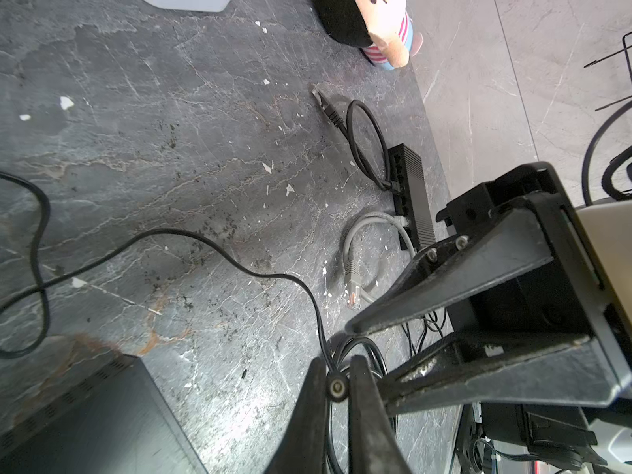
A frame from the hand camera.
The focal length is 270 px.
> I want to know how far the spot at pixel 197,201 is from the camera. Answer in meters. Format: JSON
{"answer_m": 0.167}
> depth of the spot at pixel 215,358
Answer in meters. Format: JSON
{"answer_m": 0.159}
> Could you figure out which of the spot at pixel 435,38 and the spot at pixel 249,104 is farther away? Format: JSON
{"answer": "spot at pixel 435,38"}
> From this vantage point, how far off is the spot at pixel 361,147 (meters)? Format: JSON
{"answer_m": 0.327}
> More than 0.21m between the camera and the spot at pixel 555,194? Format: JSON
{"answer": false}
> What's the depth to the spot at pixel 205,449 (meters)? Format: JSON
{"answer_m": 0.147}
